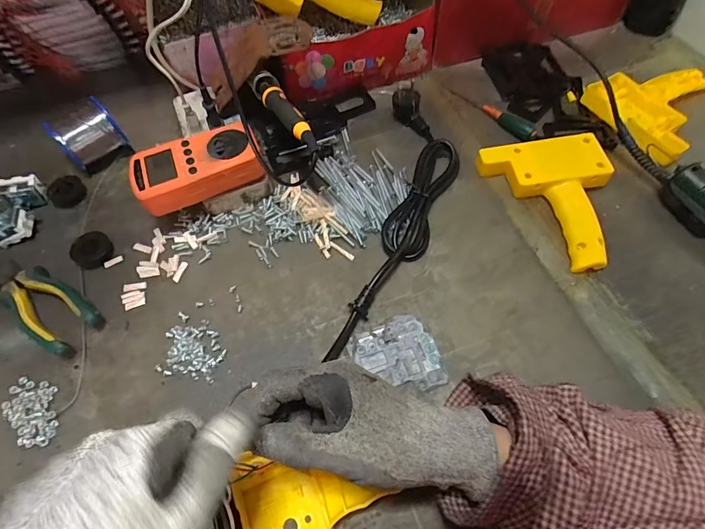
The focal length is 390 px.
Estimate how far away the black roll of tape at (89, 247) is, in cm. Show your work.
Edge pixels: (69, 250), (114, 250)
Actual span parallel to the image plane ≈ 4.8 cm
Span in pixels = 114 - 69 = 45 px
Distance = focal length × actual span / span in pixels = 390 × 4.8 / 45 = 41.6 cm
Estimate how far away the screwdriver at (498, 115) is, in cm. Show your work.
Edge pixels: (446, 87), (535, 138)
Actual span parallel to the image plane ≈ 12.9 cm
Span in pixels = √((535 - 446)² + (138 - 87)²) = 103 px
Distance = focal length × actual span / span in pixels = 390 × 12.9 / 103 = 48.8 cm
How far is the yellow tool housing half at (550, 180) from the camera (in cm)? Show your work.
Edge pixels: (573, 134), (573, 273)
Actual span parallel to the image plane ≈ 14.6 cm
Span in pixels = 273 - 134 = 139 px
Distance = focal length × actual span / span in pixels = 390 × 14.6 / 139 = 41.0 cm
